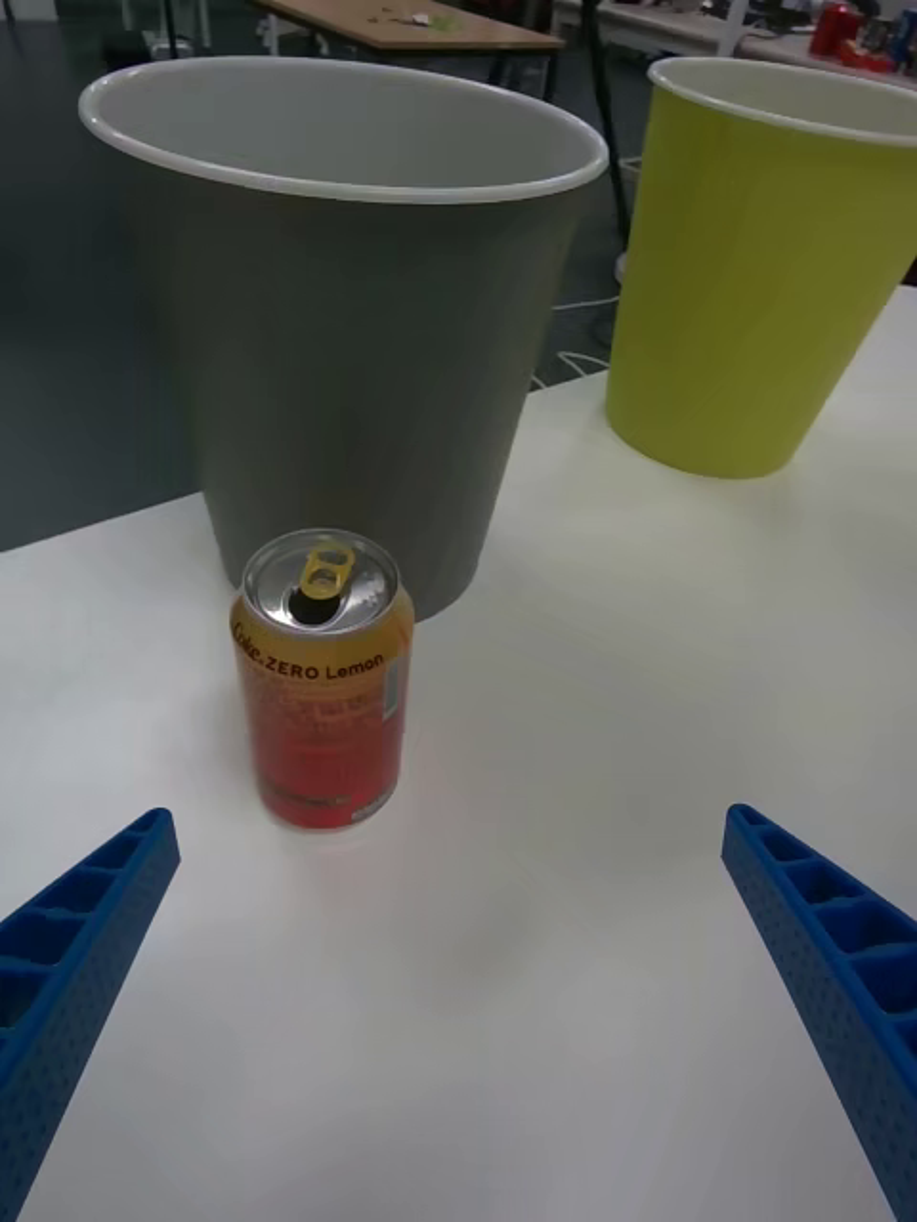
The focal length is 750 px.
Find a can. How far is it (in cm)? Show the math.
Pixel: (323, 646)
Edges: (241, 679), (405, 679)
Span in pixels = 405 - 241 = 164 px
True span: about 5.9 cm
Distance from the camera = focal length * true span / span in pixels = 750 * 5.9 / 164 = 27.0 cm
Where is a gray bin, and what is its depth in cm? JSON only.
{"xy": [367, 298], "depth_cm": 26.8}
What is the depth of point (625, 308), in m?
0.538
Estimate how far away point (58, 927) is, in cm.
11.6
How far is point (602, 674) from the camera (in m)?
0.413
